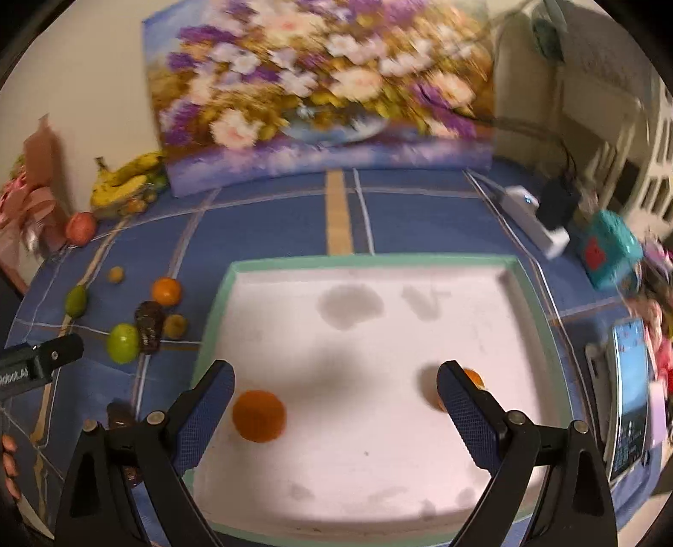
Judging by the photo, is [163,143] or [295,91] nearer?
[295,91]

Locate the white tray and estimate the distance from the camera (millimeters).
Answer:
(377, 488), 133 millimeters

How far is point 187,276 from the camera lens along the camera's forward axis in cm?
27.5

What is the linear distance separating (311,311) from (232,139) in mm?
326

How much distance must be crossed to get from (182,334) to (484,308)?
29.6 cm

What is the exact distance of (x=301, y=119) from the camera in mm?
355

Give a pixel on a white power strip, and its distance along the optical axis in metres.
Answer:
(533, 221), 0.274 metres

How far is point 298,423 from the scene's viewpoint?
16.9 cm

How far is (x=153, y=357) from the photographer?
0.209 metres

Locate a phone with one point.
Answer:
[631, 398]

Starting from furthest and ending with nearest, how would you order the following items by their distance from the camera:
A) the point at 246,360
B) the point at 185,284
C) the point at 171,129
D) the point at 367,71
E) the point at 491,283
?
the point at 171,129, the point at 367,71, the point at 185,284, the point at 491,283, the point at 246,360

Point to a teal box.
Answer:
(610, 253)

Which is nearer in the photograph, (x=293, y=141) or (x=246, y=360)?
(x=246, y=360)

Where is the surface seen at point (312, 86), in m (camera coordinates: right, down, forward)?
(-0.035, -0.286, 0.323)

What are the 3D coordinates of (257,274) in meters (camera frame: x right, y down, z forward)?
(-0.078, 0.001, 0.249)

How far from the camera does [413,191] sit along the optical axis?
353 mm

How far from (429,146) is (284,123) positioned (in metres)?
0.238

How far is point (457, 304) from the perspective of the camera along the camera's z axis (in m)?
0.227

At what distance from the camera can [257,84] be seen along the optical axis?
31.4 centimetres

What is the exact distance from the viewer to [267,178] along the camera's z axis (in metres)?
0.413

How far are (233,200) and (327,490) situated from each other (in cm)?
38.6
